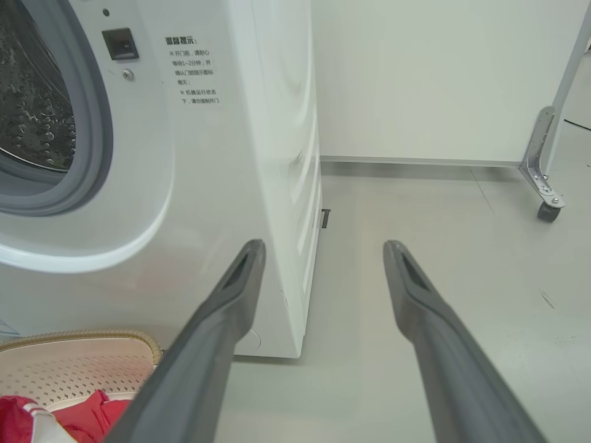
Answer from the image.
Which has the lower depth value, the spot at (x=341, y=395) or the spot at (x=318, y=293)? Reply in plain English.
The spot at (x=341, y=395) is closer.
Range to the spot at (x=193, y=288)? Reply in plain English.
Estimated at 36.9 centimeters.
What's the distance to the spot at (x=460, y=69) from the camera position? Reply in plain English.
65.8 centimeters.
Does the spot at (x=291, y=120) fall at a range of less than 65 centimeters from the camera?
yes
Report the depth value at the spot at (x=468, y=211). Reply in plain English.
75.1 centimeters.
